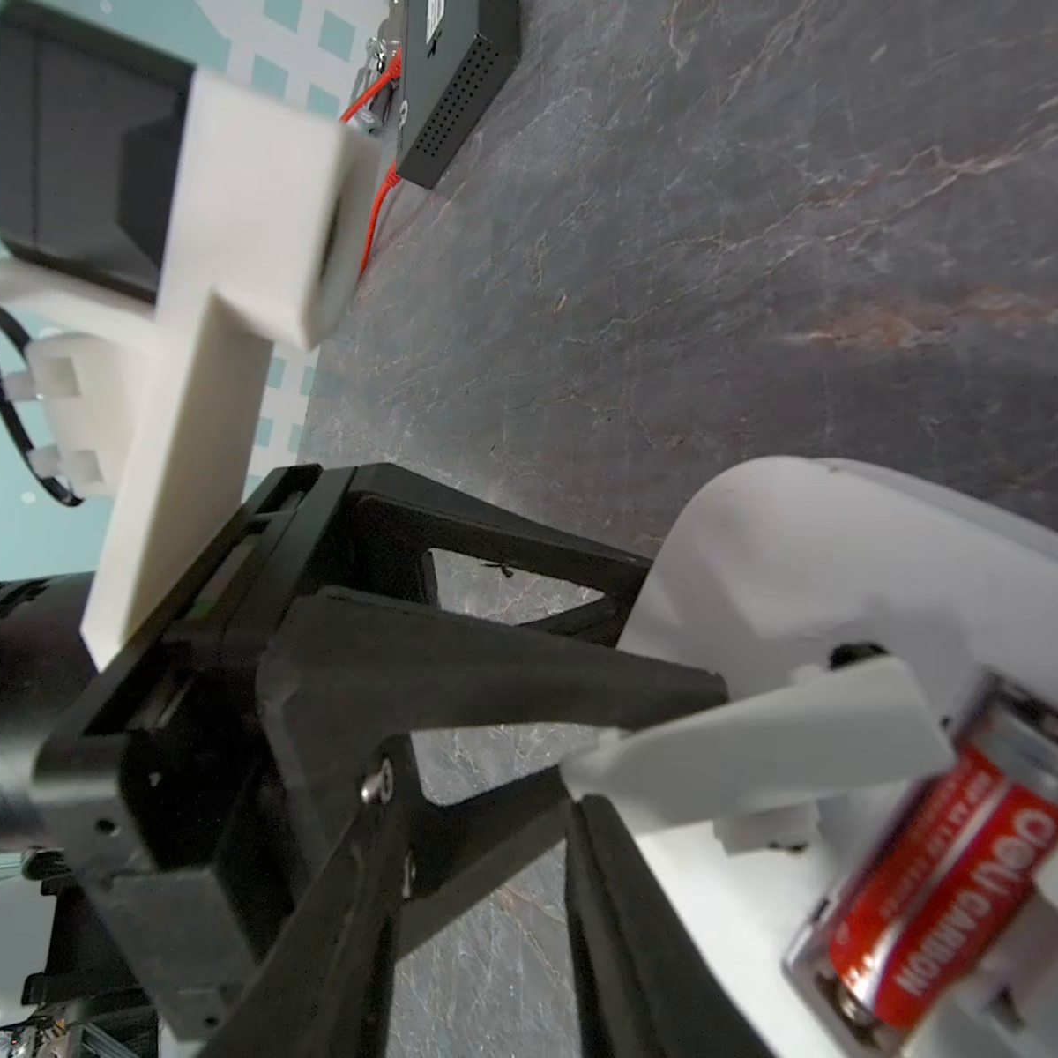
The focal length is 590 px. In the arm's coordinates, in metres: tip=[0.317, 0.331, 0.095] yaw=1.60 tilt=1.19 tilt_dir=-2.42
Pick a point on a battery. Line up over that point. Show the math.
Battery: pixel (958, 850)
Where the gripper would land: (698, 827)
Offset right in the picture ≈ 0.047 m
Offset up in the picture ≈ 0.003 m
Picture right, in the arm's axes = (cos(yaw), sin(yaw)) = (cos(1.60), sin(1.60)) = (-0.029, 1.000)
Picture up, in the arm's axes = (-sin(yaw), cos(yaw)) = (-1.000, -0.029)
Move = offset right × picture right + offset up × picture up = 0.047 × (-0.029, 1.000) + 0.003 × (-1.000, -0.029) = (-0.004, 0.047) m
New position = tip + move = (0.317, 0.331) + (-0.004, 0.047) = (0.313, 0.378) m
Length of the move = √((-0.004)² + 0.047²) = 0.047 m
Lined up to begin with (within 0.02 m)? 0.047 ≥ 0.02, so no
